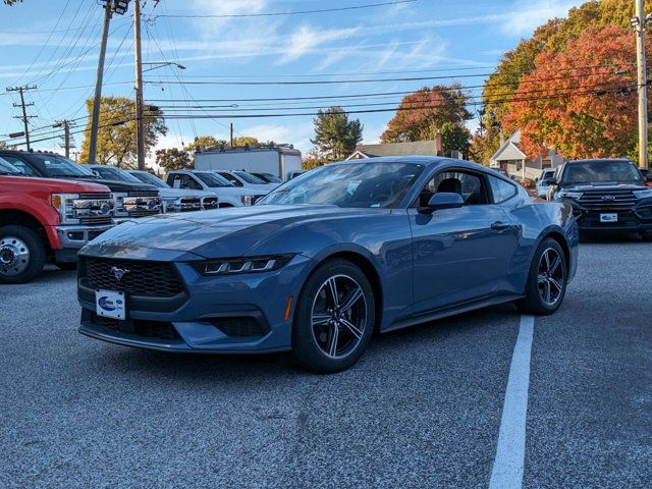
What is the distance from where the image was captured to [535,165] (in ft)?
226

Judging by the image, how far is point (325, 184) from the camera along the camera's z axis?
5477 mm

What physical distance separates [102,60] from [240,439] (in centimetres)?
2487

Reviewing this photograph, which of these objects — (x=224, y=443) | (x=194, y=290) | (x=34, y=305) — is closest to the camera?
(x=224, y=443)

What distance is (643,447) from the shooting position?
10.2 feet

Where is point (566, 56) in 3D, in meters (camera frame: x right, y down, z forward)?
(14.81, -11.55, 40.53)

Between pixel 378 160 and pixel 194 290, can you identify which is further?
pixel 378 160

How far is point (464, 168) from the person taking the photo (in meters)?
5.73

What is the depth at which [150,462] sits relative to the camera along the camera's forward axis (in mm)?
2977

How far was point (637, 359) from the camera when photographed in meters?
4.61

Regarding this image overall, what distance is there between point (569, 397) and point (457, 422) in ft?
2.66

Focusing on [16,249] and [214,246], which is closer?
[214,246]

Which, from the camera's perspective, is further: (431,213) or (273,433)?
(431,213)

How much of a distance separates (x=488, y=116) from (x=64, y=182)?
7327 cm

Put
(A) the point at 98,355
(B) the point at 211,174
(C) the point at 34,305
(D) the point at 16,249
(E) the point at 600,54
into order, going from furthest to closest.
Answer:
(E) the point at 600,54 → (B) the point at 211,174 → (D) the point at 16,249 → (C) the point at 34,305 → (A) the point at 98,355

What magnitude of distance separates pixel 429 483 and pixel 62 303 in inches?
219

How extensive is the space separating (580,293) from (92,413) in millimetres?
5508

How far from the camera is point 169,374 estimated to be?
4316 millimetres

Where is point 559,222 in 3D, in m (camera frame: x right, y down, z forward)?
(2.25, -0.21, 6.35)

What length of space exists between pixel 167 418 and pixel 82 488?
0.82 m

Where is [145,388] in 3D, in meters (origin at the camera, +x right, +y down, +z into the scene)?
(-1.11, 0.88, 4.03)

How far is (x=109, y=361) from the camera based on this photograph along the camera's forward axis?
467 centimetres

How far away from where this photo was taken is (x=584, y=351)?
4.81 m
